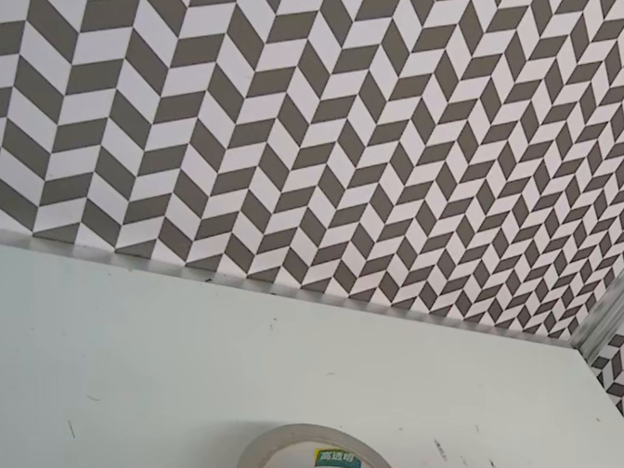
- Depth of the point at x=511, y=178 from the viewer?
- ~599 millimetres.
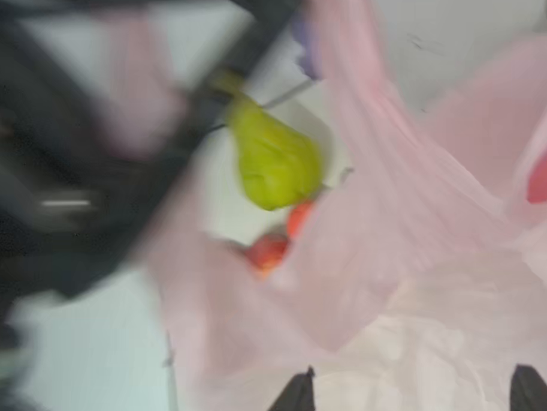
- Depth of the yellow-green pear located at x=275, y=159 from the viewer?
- ~323 millimetres.
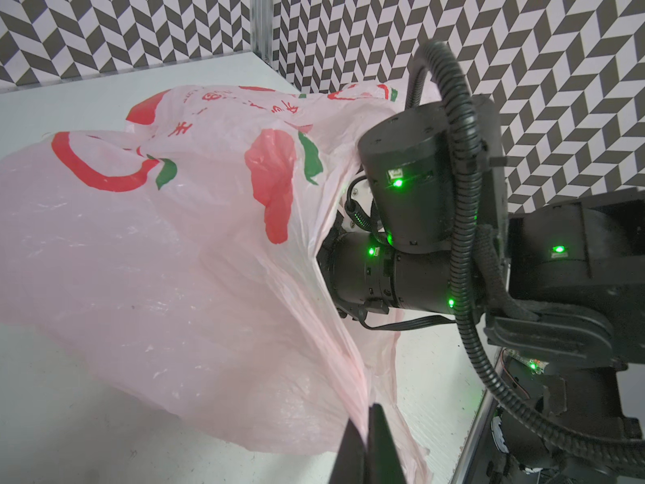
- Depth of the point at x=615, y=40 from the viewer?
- ~308 millimetres.
